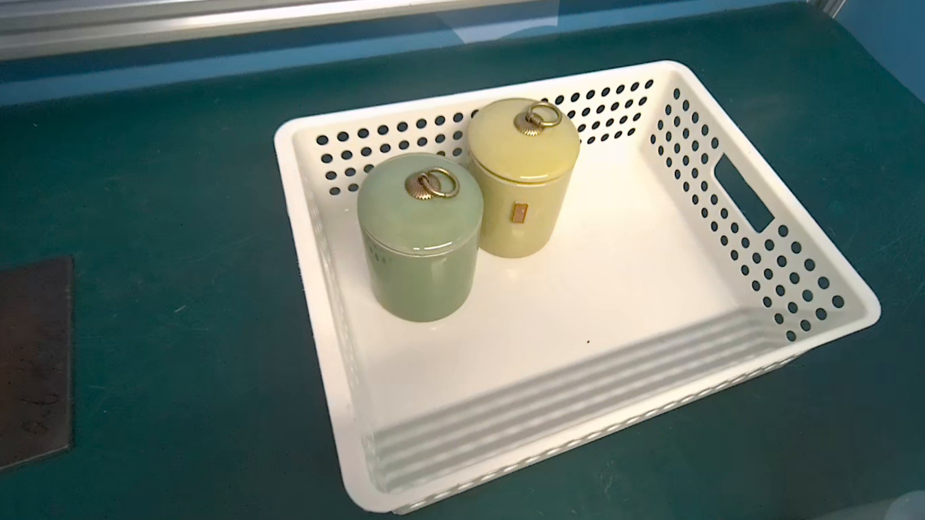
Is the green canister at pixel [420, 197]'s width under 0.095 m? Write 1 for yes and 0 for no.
1

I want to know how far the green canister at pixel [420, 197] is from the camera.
28.1 cm.

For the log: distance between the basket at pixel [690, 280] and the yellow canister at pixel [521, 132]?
18.3 cm.

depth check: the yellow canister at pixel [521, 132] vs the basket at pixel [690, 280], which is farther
The basket.

